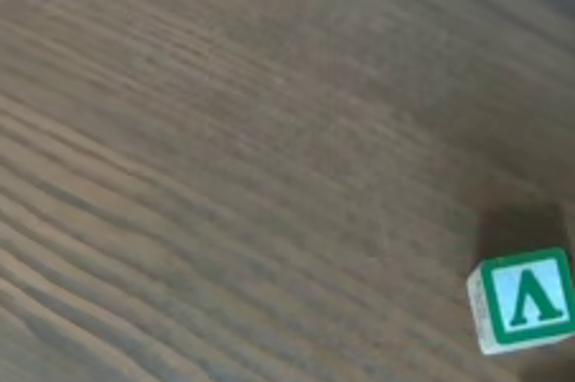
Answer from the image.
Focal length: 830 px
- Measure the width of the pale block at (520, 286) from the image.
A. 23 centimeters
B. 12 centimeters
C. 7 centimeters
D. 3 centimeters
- D. 3 centimeters
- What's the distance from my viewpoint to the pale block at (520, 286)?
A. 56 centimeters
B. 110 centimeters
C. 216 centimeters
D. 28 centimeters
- D. 28 centimeters
